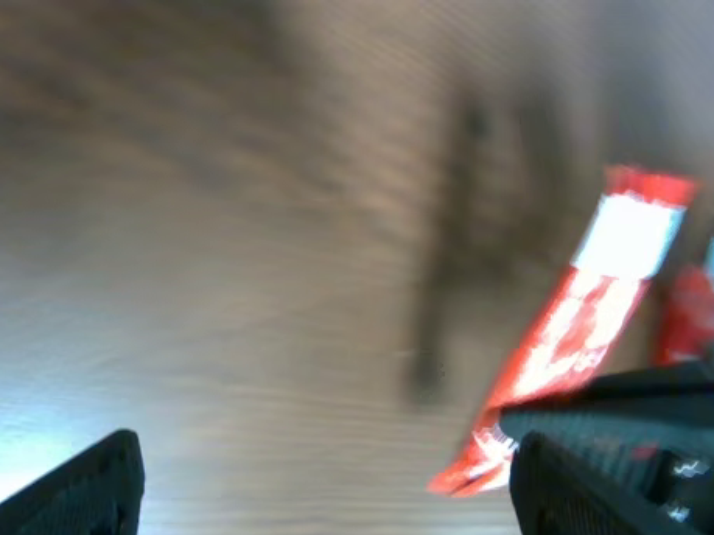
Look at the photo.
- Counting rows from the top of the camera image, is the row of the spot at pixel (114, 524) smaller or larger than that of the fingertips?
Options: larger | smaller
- larger
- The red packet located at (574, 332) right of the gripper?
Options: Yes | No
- Yes
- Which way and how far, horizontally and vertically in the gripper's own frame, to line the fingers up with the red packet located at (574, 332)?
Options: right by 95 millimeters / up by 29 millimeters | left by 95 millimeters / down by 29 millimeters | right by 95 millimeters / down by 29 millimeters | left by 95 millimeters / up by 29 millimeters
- right by 95 millimeters / down by 29 millimeters
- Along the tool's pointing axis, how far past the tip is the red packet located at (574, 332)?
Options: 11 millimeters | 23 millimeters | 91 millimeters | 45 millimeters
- 91 millimeters
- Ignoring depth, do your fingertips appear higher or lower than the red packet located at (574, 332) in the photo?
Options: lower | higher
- lower
